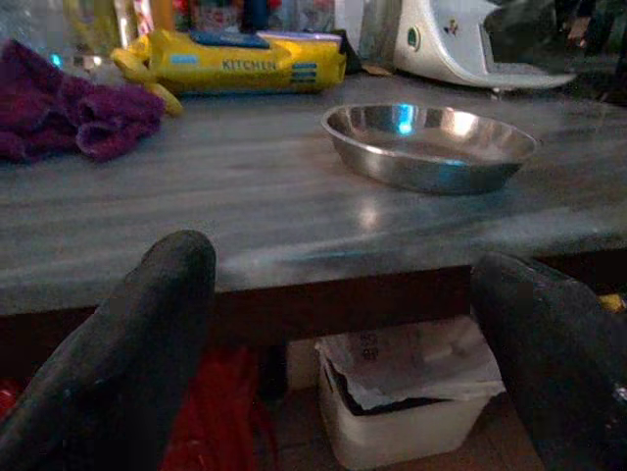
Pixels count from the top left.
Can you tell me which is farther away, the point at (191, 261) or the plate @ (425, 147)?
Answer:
The plate @ (425, 147)
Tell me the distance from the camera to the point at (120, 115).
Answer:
0.303 m
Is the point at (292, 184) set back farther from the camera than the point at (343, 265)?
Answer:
Yes
